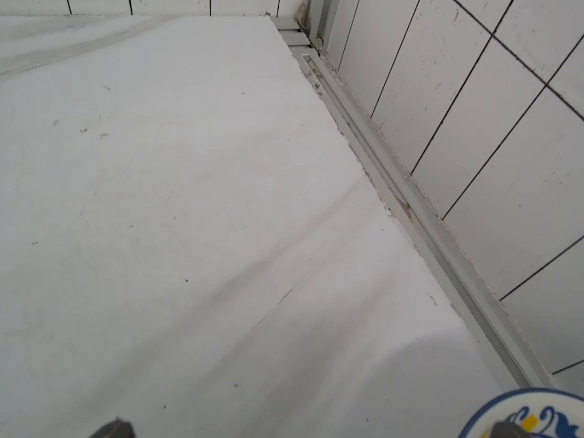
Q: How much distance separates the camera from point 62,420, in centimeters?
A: 15.8 cm.
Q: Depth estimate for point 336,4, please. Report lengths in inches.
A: Approximately 16.4 in.
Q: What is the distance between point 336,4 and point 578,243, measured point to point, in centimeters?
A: ~33.0 cm
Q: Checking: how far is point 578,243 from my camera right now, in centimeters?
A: Approximately 23.8 cm.
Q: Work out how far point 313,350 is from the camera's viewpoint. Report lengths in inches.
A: Looks like 7.7 in.
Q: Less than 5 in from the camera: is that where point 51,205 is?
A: no
